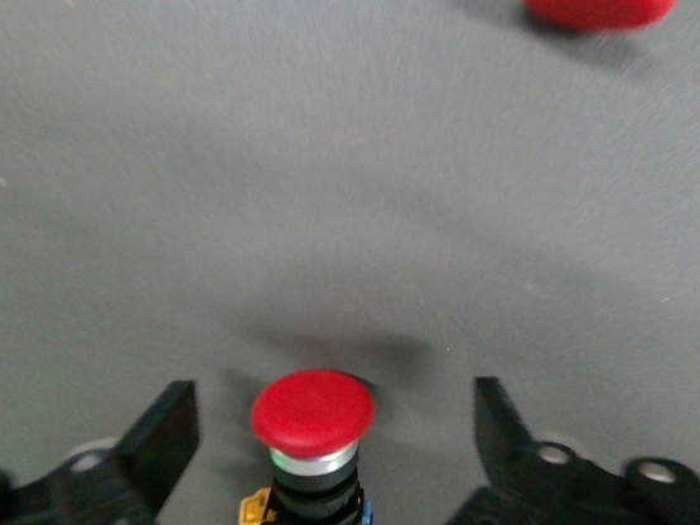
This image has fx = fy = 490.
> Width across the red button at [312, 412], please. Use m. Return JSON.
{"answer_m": 0.038}
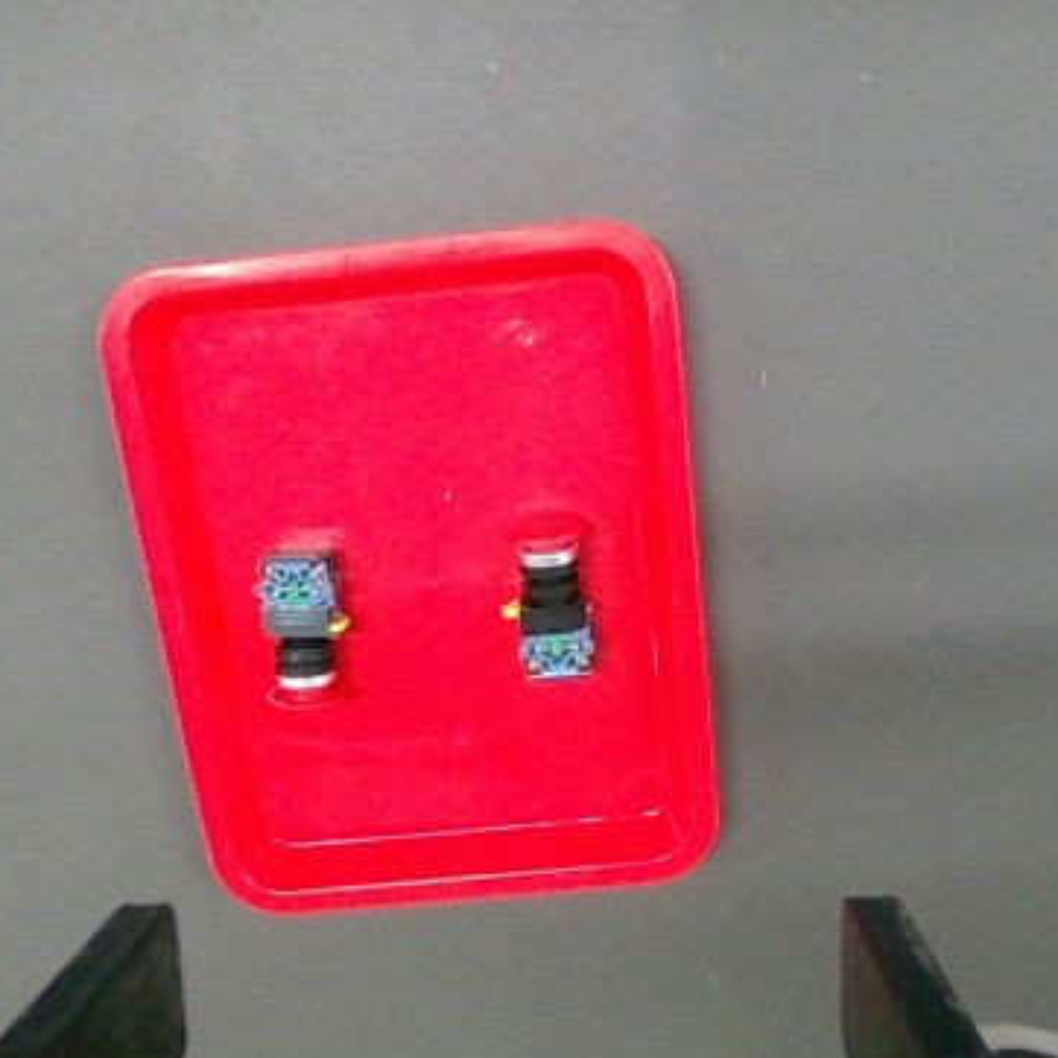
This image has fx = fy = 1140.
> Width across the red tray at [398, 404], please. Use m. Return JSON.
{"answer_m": 0.267}
